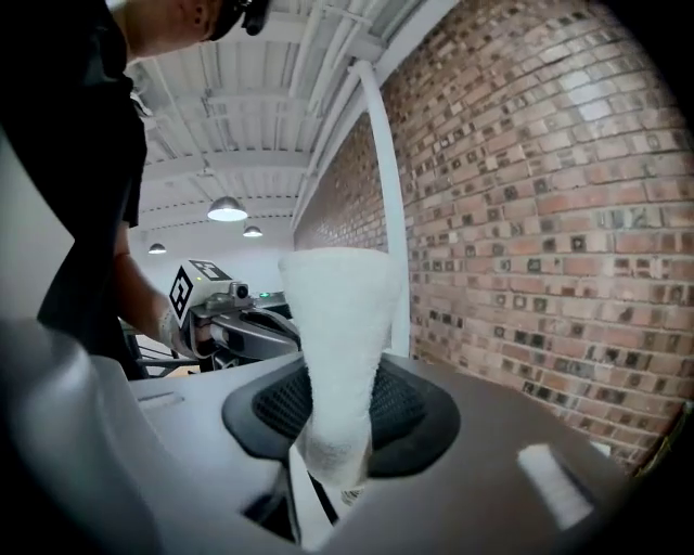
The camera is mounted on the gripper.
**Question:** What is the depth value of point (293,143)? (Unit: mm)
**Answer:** Somewhere near 1861 millimetres.

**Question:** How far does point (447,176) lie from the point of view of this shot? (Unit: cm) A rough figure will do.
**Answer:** It's 57 centimetres away.

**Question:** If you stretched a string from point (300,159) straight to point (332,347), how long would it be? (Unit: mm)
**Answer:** My estimate is 2717 millimetres.

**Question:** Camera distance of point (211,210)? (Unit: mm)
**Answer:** About 1310 millimetres from the camera.

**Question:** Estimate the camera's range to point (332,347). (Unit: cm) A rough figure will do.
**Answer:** Roughly 7 centimetres from the viewpoint.

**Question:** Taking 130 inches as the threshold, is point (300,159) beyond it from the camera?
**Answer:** no

